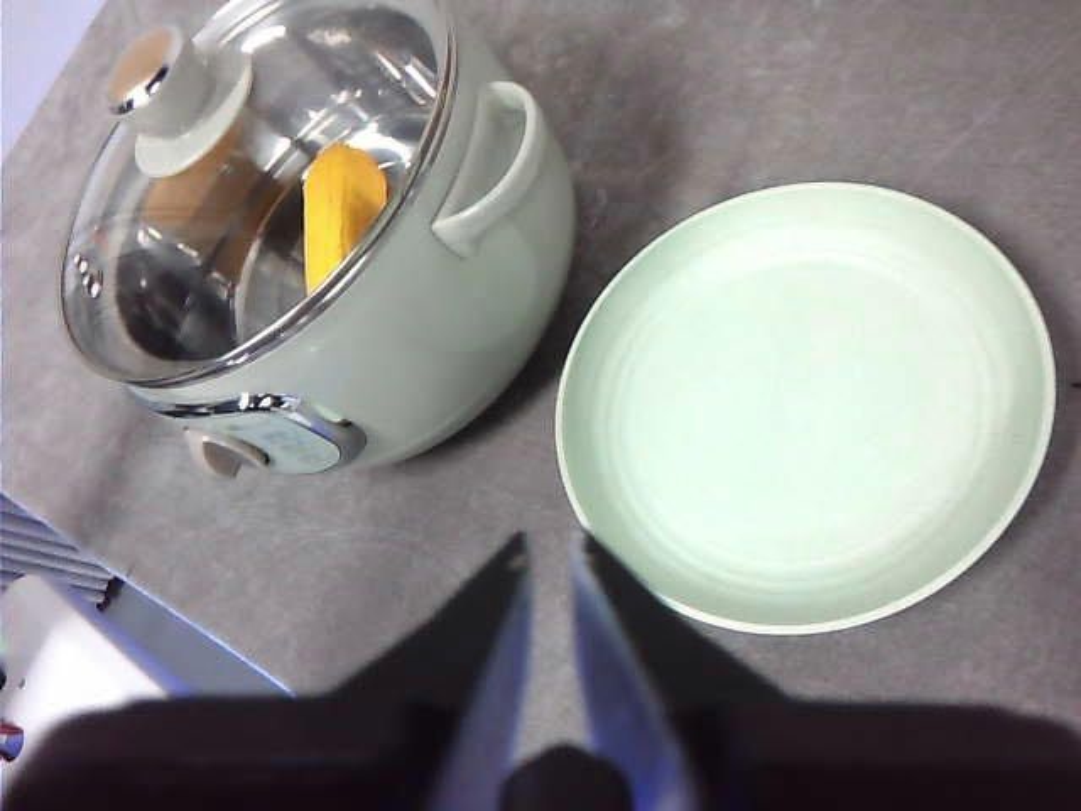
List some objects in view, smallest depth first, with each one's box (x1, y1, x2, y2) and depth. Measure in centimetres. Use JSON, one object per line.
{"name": "light green plate", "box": [556, 182, 1054, 634], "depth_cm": 33.2}
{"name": "yellow food item", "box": [304, 144, 388, 294], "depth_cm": 40.3}
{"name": "glass pot lid", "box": [61, 0, 453, 385], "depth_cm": 41.3}

